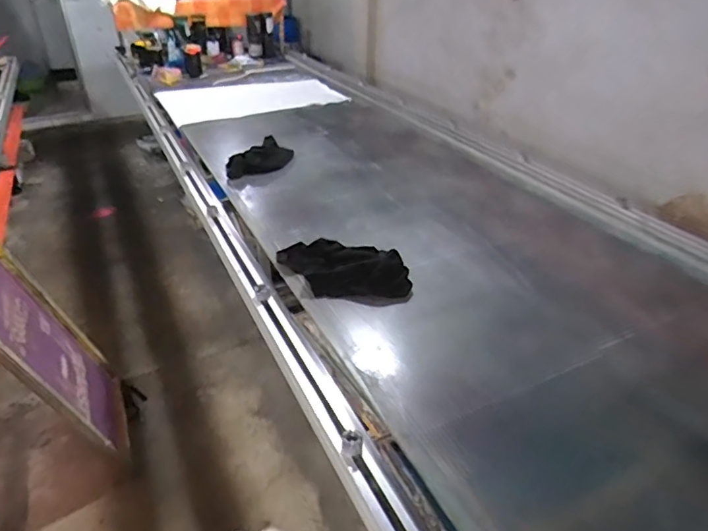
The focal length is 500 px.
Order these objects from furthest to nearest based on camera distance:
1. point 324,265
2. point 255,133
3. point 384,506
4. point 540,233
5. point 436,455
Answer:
1. point 255,133
2. point 540,233
3. point 324,265
4. point 436,455
5. point 384,506

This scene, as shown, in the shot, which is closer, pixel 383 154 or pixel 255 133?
pixel 383 154

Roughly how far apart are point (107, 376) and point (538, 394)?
157.6cm

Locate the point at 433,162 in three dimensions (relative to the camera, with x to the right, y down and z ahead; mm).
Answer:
(310, -403, 1965)

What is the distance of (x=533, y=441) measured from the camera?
964 mm

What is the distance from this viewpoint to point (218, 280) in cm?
243.6

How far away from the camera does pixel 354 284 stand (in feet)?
4.28

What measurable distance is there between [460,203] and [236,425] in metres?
1.16

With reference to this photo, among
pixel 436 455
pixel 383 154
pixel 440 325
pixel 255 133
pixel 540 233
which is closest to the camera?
pixel 436 455

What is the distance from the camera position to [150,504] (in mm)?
1601

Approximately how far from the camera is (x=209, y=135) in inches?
92.00

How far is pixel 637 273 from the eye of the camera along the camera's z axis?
4.536ft

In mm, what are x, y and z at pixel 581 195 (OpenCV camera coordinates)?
(772, -237, 1716)

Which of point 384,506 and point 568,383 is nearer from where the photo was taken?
point 384,506

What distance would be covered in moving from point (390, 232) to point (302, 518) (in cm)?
101.2

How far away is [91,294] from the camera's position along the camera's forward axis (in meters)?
2.55

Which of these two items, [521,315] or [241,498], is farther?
[241,498]

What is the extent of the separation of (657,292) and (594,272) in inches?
6.49

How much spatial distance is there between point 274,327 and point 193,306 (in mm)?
1431

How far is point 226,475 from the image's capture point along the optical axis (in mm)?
1719

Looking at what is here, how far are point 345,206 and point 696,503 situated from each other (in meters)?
1.20

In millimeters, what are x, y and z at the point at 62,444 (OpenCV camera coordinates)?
(-1014, 623, 1731)

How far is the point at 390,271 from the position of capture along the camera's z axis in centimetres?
134.9
